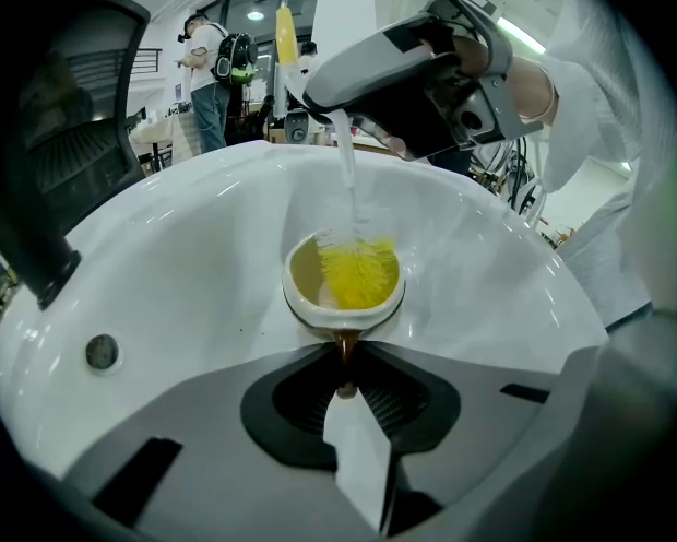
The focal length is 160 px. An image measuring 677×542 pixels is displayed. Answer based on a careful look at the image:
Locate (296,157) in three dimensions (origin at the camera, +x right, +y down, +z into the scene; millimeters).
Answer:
(-58, -153, 193)

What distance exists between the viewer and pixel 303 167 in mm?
190

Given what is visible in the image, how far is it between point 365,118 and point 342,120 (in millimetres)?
31

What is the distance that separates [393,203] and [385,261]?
0.411ft

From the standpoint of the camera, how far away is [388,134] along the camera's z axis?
0.10 m

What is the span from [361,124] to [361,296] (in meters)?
0.14

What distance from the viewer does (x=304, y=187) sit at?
0.20m

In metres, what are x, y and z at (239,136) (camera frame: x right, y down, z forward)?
(-1.784, -2.392, 2.174)

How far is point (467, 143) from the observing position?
0.10 metres

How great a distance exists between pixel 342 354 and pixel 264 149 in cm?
29.1

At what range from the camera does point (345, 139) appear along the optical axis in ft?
0.31

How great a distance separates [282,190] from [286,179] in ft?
0.05

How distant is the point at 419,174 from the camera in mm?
190

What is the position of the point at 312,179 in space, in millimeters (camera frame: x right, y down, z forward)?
(-34, -119, 196)

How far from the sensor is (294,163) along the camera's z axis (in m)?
0.19

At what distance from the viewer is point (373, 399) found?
0.275 feet

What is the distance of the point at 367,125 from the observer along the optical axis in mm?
108
